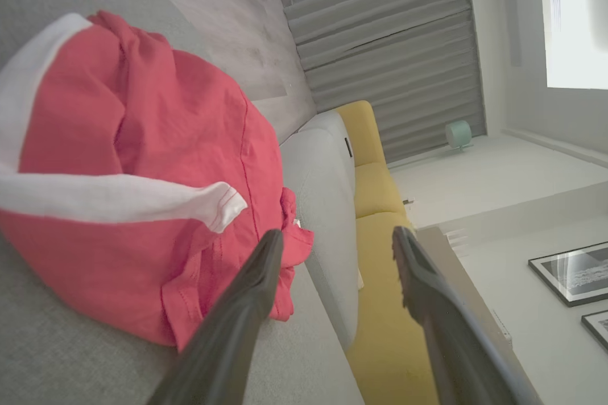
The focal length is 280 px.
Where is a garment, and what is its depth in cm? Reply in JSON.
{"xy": [142, 137], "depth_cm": 13.7}
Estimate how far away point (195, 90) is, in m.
0.180
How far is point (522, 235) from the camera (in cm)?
206.3
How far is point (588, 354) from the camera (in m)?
1.174
